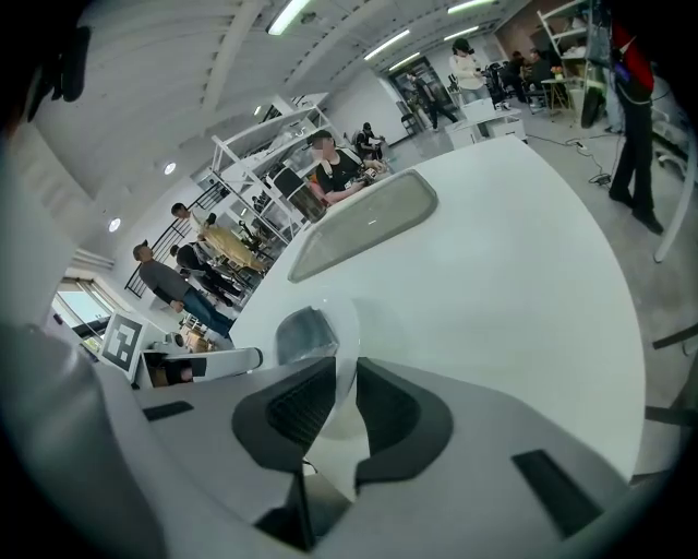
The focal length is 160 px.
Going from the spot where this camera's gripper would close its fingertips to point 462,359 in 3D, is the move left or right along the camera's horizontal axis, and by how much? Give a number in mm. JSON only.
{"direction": "right", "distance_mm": 93}

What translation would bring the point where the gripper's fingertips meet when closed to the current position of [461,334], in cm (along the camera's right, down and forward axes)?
(9.8, -0.7, 0.6)

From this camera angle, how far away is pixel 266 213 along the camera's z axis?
2.068 m

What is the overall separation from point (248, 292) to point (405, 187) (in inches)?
131.63

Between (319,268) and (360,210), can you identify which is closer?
(319,268)

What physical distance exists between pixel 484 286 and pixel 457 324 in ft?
0.142

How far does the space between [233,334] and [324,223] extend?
474 mm

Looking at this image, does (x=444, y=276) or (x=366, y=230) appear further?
(x=366, y=230)

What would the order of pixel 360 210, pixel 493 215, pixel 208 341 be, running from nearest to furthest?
1. pixel 493 215
2. pixel 360 210
3. pixel 208 341

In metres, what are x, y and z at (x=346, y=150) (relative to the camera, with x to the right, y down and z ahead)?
(-0.015, -1.281, 1.424)

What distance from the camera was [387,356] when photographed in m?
0.141

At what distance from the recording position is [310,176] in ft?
6.469

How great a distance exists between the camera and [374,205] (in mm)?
365

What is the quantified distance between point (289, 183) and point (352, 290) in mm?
501

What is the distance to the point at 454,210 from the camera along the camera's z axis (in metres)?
0.200

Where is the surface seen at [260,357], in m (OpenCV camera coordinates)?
(-0.105, 0.096, 0.172)

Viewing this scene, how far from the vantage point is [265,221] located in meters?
2.156

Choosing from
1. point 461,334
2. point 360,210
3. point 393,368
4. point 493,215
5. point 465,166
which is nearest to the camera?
point 393,368

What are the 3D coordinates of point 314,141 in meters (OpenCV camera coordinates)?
(-0.295, -1.209, 1.212)

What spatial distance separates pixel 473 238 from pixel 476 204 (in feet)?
0.224

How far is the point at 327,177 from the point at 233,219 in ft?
21.900

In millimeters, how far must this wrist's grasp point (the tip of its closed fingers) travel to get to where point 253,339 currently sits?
334

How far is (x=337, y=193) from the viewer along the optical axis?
1.464 m

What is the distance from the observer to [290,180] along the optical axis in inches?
20.35

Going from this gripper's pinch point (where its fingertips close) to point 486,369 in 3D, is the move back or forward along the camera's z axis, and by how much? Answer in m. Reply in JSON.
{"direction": "back", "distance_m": 0.021}

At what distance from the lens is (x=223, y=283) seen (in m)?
3.004

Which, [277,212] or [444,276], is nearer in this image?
[444,276]
